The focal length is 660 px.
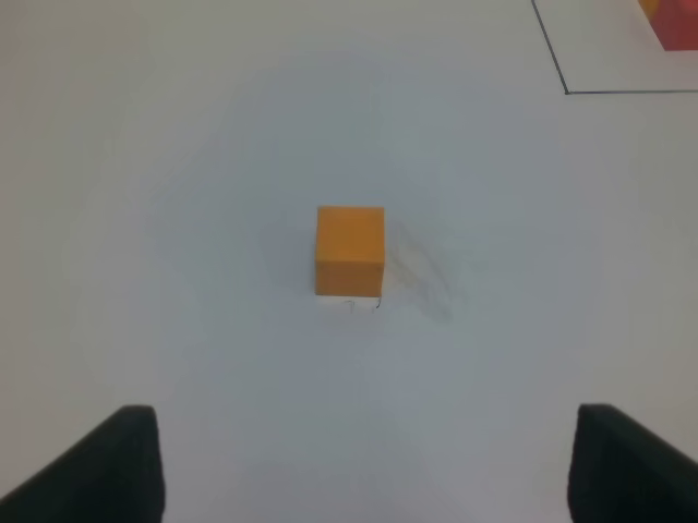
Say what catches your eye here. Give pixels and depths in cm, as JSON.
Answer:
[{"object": "orange cube", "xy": [351, 248], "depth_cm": 36.0}]

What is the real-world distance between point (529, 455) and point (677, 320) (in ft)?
0.42

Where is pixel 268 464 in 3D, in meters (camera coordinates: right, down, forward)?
(-0.041, 0.107, 0.343)

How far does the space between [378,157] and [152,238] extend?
0.533 ft

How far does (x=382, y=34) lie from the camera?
1.777 feet

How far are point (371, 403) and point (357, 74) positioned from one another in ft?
0.88

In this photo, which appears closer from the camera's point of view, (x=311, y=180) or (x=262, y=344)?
(x=262, y=344)

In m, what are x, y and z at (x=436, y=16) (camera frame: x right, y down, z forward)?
(0.074, -0.200, 0.554)

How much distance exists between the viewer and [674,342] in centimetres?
38.2

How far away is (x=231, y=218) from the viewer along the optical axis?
1.422 feet

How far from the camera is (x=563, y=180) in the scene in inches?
17.80

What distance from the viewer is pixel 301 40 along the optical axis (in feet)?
1.76

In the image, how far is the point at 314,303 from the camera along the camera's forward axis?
39.7 centimetres

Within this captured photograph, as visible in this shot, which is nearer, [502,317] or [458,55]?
[502,317]

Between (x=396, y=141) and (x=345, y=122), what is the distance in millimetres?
41

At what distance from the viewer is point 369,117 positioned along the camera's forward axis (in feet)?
1.60

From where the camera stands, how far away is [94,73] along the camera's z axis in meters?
0.51

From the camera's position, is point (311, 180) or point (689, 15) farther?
point (689, 15)
